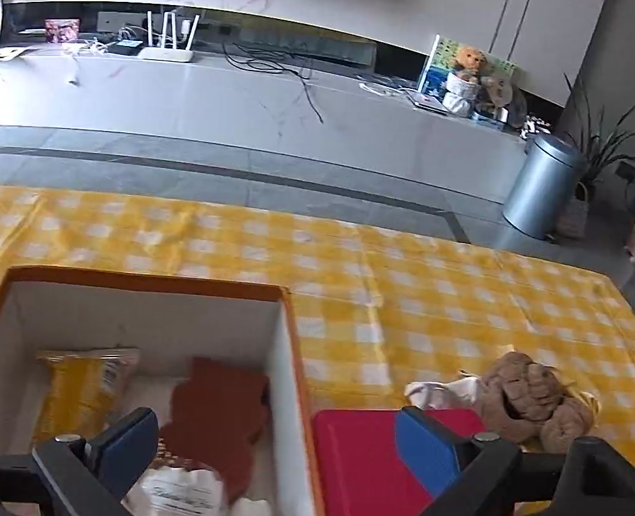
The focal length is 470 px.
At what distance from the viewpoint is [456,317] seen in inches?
22.01

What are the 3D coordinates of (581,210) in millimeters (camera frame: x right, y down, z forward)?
(1191, -238, 1879)

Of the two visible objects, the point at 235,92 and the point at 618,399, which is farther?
the point at 235,92

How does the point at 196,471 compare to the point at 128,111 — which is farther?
the point at 128,111

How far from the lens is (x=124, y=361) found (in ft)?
1.12

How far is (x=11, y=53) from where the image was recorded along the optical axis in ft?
4.65

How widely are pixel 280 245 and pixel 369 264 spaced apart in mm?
115

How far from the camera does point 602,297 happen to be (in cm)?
72.0

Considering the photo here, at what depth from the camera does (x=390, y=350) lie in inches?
19.07

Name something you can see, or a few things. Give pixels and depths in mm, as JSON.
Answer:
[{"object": "white cloth", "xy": [440, 392], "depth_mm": 417}, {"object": "yellow snack bag", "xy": [82, 392], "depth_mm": 297}, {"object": "white plastic bag", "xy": [179, 503], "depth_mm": 220}]

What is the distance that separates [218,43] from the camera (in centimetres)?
174.1

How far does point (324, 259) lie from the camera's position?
1.921 ft

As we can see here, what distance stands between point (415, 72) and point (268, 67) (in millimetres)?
661

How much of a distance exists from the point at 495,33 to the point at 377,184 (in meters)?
0.89

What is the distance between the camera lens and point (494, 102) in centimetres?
184.9

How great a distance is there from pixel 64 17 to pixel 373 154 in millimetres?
1408

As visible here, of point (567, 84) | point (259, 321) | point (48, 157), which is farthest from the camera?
point (567, 84)

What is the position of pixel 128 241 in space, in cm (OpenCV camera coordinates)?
(-21.9, -2.2, 52.1)
